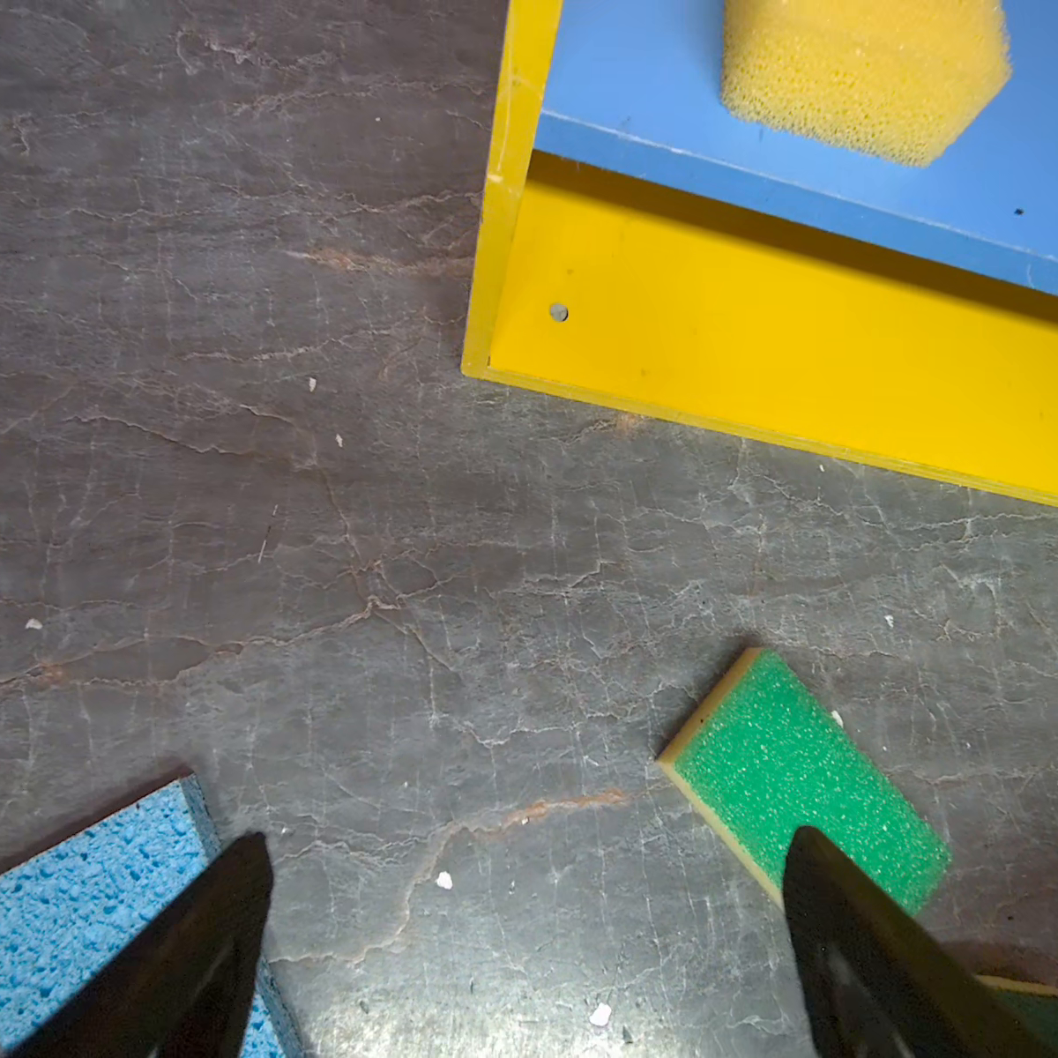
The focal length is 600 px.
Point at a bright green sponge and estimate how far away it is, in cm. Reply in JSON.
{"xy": [765, 765], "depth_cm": 25.4}
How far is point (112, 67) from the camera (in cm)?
30.1
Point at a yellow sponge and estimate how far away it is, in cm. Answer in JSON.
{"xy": [871, 75], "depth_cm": 15.5}
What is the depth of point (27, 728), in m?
0.227
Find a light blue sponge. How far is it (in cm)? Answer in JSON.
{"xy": [54, 916], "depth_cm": 20.4}
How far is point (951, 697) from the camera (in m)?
0.299
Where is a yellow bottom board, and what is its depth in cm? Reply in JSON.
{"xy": [736, 321], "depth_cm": 31.5}
